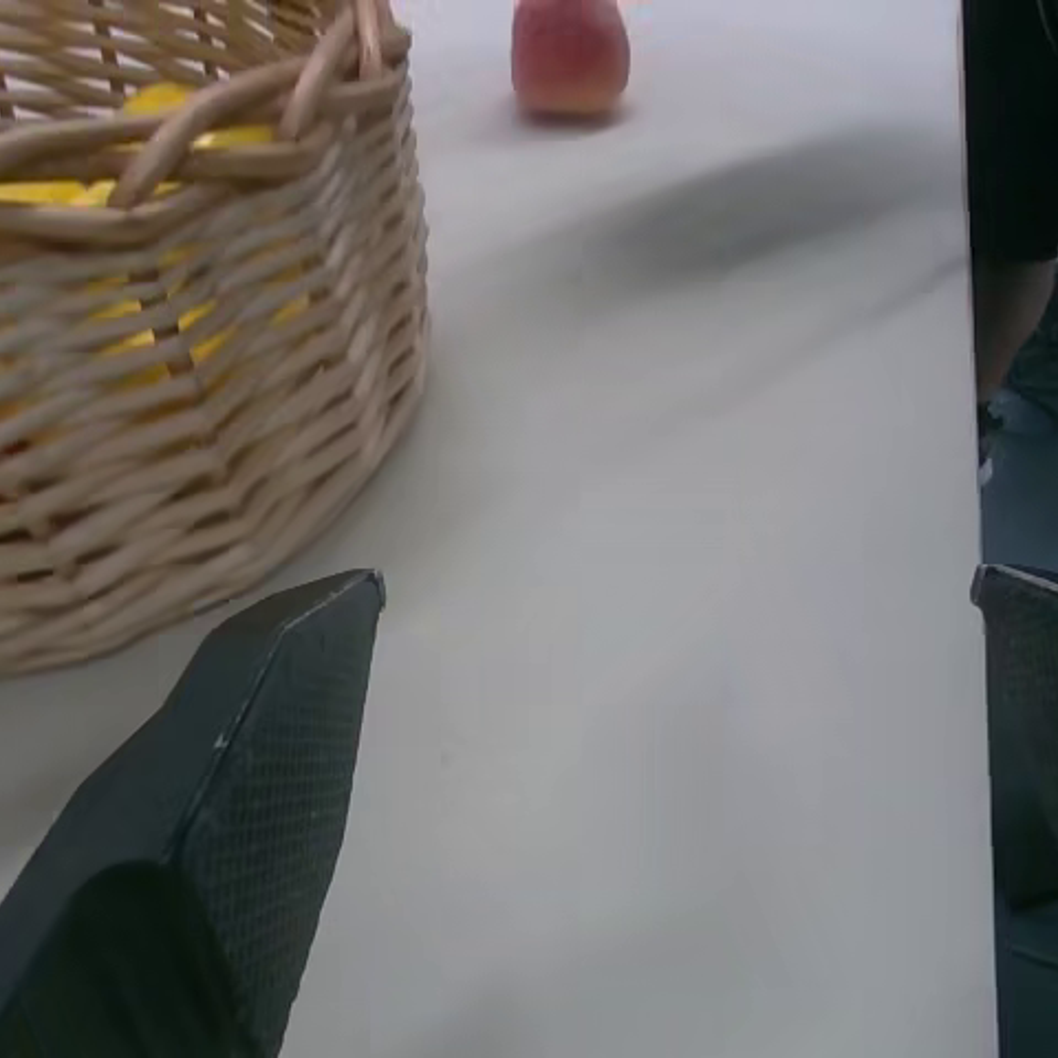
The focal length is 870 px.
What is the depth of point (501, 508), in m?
0.224
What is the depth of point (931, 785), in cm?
17.4
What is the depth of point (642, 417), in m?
0.253
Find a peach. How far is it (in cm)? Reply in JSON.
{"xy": [569, 51], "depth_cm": 38.9}
